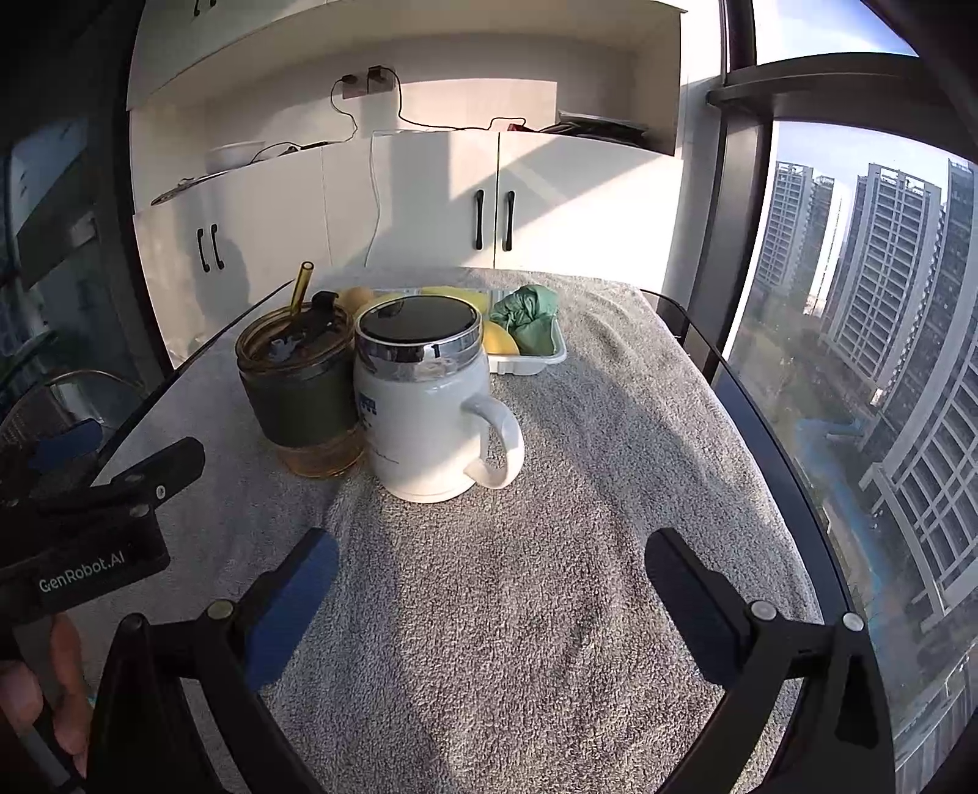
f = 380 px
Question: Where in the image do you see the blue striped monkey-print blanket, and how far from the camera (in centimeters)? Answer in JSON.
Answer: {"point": null, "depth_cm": null}

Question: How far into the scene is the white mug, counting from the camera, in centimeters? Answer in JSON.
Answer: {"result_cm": 20.2}

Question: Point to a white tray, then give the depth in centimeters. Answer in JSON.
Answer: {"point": [530, 364], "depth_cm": 35.0}

